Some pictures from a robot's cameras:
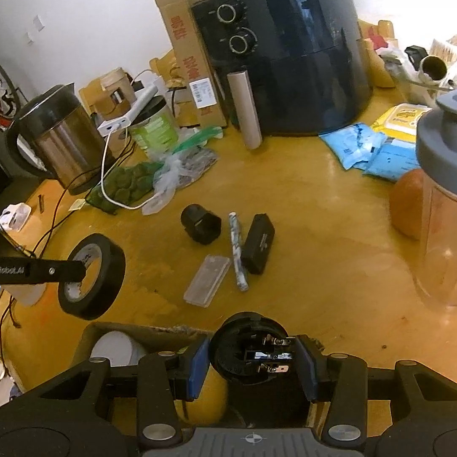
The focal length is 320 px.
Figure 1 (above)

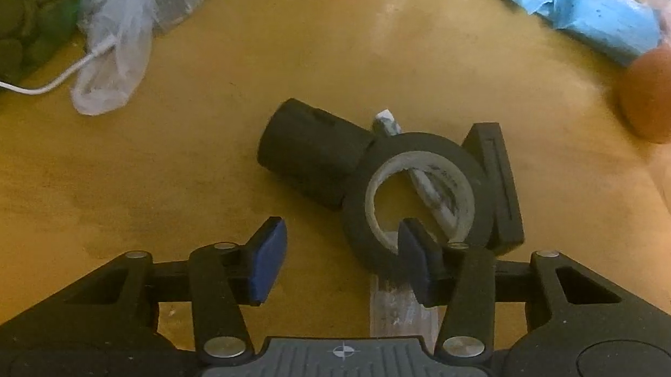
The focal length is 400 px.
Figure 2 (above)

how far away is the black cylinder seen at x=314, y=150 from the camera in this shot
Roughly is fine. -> 18 cm
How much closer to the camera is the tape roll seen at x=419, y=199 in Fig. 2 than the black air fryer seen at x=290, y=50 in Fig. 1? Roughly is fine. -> 17 cm
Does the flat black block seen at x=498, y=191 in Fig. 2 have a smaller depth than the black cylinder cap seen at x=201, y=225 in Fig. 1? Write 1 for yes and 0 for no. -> 1
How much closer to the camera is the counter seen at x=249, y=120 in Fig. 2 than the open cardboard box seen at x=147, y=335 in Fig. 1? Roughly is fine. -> 5 cm
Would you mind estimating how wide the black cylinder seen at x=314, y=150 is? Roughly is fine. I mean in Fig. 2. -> 5 cm
